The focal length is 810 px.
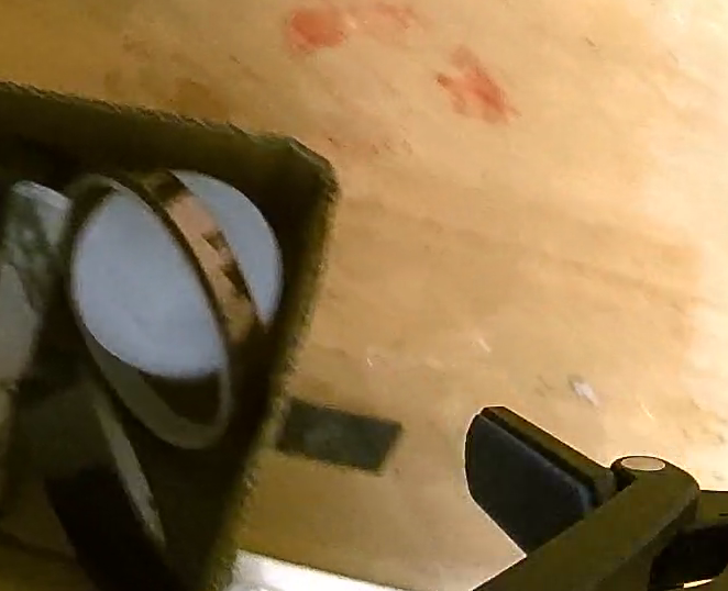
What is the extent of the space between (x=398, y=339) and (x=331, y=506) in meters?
0.063

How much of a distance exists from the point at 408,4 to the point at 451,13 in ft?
0.058

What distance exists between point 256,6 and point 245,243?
0.474 feet

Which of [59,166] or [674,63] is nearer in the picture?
[59,166]

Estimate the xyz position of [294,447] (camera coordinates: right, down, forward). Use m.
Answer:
(-0.023, 0.053, 0.283)

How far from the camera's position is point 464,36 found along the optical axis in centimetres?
31.7

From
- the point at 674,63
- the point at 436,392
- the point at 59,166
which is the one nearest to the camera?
the point at 59,166

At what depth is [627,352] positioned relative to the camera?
299mm

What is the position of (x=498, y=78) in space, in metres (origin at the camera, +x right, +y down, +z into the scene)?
(0.055, -0.083, 0.314)

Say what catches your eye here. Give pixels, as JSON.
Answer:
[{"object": "tape roll", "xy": [177, 294]}]

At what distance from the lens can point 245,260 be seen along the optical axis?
208 millimetres

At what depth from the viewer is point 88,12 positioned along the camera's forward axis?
30.5 cm

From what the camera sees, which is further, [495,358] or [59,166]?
[495,358]

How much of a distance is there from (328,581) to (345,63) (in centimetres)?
19.1

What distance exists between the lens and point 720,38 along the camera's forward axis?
0.329 meters

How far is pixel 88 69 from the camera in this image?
300 mm

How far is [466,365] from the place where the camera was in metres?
0.292

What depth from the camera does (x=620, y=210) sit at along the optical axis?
309 mm
